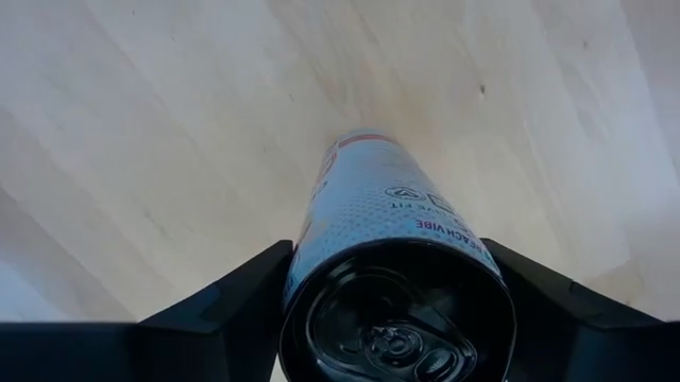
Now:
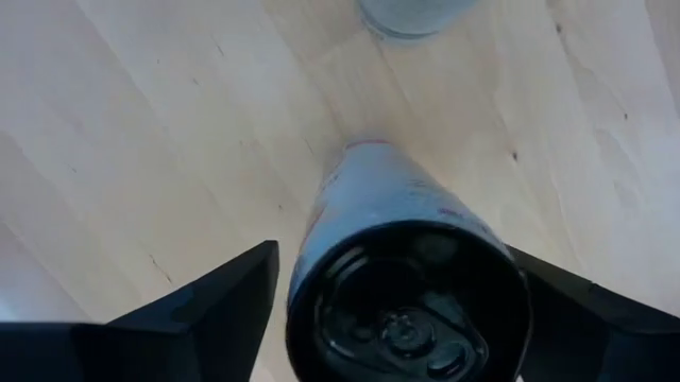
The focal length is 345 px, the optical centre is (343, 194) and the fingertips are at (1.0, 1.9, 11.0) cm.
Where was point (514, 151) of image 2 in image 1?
[482, 83]
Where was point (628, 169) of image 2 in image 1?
[592, 100]
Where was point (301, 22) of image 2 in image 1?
out of view
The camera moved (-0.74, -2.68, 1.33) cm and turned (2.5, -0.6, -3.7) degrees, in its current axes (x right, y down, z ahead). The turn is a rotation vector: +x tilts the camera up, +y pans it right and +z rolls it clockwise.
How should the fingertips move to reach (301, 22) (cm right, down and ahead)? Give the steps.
Same point in image 1: out of view, so can't triangulate
Depth by eye ≈ 19.4 cm
Right of the camera = (x − centre x) × depth / focal length = (301 − 343) × 19.4 / 345 = -2.4 cm
Down from the camera = (y − centre y) × depth / focal length = (22 − 194) × 19.4 / 345 = -9.7 cm
Offset = (right, down, depth) − fingertips = (-2.4, -9.7, 19.4) − (1.0, 1.9, 11.0) = (-3.4, -11.6, 8.4) cm
Between the fingers? no
